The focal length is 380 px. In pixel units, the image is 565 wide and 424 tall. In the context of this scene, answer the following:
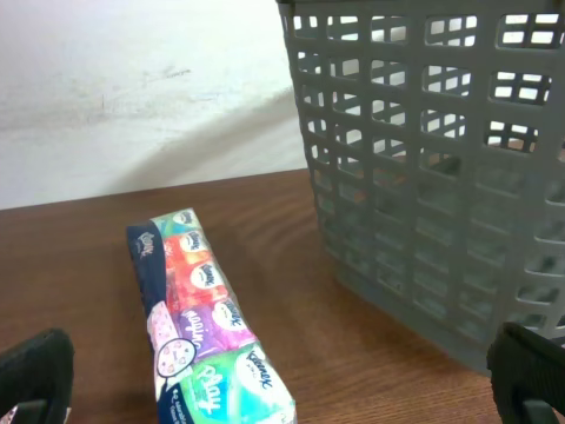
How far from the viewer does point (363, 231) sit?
295 millimetres

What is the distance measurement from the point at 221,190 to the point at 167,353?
0.37 m

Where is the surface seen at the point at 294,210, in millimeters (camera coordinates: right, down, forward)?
(17, -2, 518)

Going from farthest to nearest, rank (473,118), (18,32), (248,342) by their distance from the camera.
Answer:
(18,32) > (248,342) > (473,118)

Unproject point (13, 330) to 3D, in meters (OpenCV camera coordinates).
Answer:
(-0.249, 0.110, 0.361)

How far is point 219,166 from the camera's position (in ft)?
2.03

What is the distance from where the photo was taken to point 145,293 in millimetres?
308

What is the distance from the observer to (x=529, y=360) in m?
0.07

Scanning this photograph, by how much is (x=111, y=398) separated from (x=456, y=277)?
26.3 cm

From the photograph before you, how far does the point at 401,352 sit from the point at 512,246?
5.64 inches

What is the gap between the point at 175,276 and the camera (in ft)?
1.05

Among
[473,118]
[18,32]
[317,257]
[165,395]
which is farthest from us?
[18,32]

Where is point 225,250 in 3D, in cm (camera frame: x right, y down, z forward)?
(-6.6, 4.4, 44.8)

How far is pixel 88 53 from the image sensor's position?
1.689 ft

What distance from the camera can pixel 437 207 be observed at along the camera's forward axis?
22.5cm

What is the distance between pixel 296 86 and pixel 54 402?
9.61 inches

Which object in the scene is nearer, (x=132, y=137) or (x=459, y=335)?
(x=459, y=335)

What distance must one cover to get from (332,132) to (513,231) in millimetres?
132

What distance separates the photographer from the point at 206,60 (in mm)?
541

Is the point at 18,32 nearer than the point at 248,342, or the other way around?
the point at 248,342

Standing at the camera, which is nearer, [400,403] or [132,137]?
[400,403]

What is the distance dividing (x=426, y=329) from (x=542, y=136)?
0.19 meters

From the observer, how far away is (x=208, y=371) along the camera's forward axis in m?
0.23
